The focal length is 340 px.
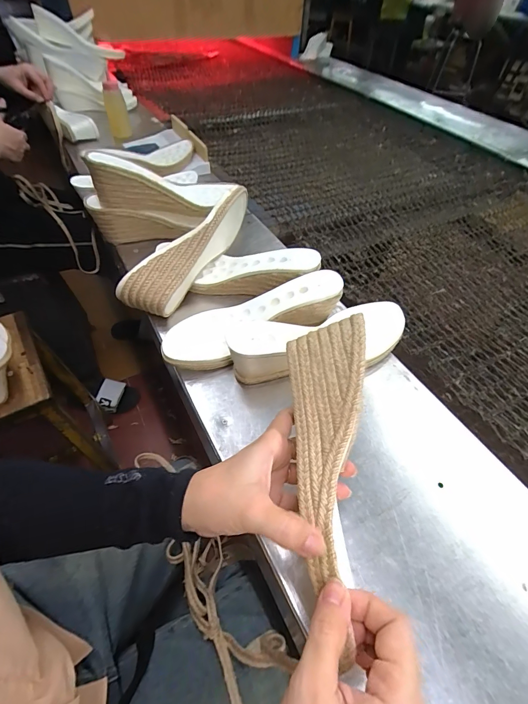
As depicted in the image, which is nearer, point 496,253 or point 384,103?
point 496,253

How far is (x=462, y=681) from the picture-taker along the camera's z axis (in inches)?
9.95

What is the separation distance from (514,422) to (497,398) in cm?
3.6

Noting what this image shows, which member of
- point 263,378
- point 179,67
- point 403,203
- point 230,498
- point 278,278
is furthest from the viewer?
point 179,67

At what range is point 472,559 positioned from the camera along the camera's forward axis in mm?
303

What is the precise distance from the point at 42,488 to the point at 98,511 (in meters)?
0.054

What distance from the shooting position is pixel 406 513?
1.069 ft

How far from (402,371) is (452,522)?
0.586 feet

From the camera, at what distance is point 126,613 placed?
1.369ft

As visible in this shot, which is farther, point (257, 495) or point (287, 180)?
point (287, 180)

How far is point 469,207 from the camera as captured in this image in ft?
2.521

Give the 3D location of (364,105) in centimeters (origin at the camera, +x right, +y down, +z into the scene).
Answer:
(35.2, -86.7, 120.0)

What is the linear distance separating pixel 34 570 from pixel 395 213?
0.850 meters

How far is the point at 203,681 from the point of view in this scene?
36.3cm

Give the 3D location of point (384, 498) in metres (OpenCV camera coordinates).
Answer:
(0.118, 0.143, 0.334)

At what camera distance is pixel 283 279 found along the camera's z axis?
0.465 metres

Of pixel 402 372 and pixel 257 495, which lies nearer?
pixel 257 495

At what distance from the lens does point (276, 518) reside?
214mm

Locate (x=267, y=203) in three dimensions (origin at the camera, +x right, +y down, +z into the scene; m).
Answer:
(0.007, -0.316, 0.728)

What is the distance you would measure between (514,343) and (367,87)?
122.4 centimetres

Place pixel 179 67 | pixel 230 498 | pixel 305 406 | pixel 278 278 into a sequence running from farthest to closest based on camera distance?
pixel 179 67 > pixel 278 278 > pixel 305 406 > pixel 230 498

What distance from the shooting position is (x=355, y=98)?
4.045ft

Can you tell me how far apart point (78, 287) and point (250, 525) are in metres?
1.511
